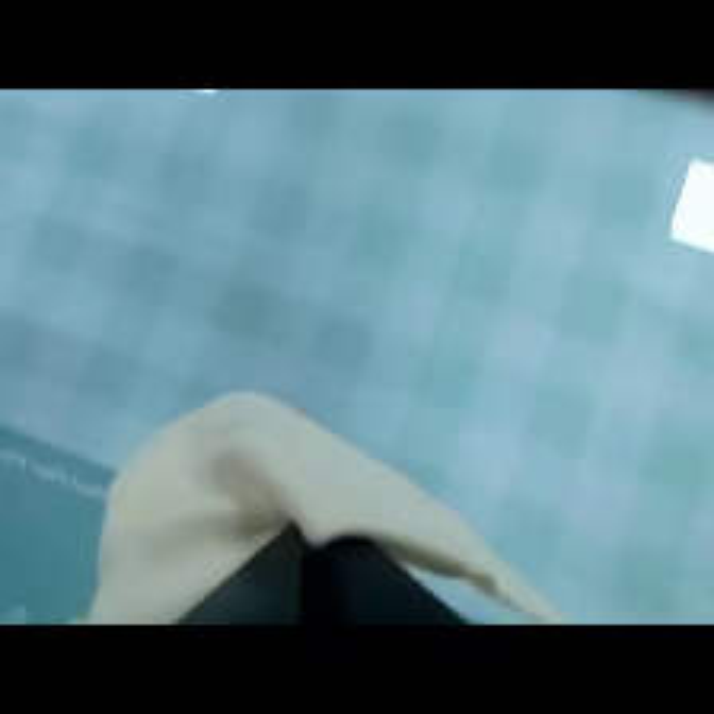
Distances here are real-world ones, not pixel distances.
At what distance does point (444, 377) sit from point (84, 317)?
0.192 m

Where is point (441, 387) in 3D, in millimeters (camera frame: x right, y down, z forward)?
(68, -5, 377)

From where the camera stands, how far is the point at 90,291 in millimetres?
389

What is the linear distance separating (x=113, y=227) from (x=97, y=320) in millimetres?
53

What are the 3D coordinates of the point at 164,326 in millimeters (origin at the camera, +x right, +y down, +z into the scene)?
(-77, -37, 384)

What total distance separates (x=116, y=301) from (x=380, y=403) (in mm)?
150

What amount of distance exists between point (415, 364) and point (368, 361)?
0.025 meters

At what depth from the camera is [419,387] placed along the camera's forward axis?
37.7 cm

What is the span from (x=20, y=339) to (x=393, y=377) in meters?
0.198

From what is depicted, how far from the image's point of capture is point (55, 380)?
38.2 cm

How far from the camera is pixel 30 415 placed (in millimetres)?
379

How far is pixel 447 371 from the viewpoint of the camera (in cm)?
37.8

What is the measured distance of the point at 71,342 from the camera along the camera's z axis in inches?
15.16

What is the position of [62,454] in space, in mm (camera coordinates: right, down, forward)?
(-127, 29, 373)

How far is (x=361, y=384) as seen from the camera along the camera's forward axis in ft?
1.241

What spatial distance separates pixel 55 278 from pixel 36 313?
0.021 m

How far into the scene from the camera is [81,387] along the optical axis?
38.0 cm

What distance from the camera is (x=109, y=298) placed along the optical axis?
388 millimetres
